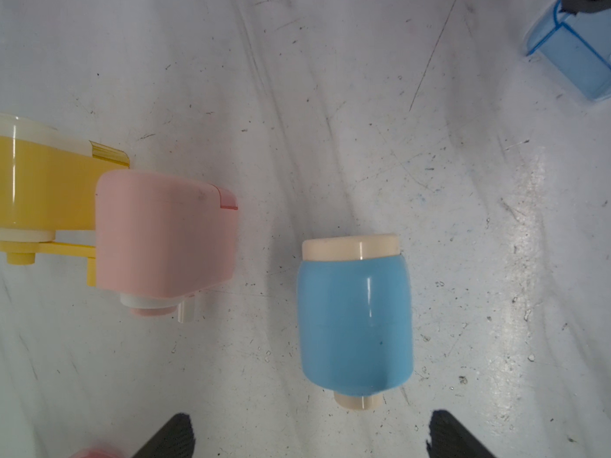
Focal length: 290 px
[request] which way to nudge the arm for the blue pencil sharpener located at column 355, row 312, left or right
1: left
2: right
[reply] 2
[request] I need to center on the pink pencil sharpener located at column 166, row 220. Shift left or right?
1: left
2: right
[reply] 1
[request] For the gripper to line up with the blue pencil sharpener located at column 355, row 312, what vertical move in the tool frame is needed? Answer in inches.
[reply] 0.5 in up
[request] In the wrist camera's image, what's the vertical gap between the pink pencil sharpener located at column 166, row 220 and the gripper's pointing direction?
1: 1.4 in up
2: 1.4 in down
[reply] 1
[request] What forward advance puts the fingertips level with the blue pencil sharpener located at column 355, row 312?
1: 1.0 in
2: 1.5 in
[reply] 2
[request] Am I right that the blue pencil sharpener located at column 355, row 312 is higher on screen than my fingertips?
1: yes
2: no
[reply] 1
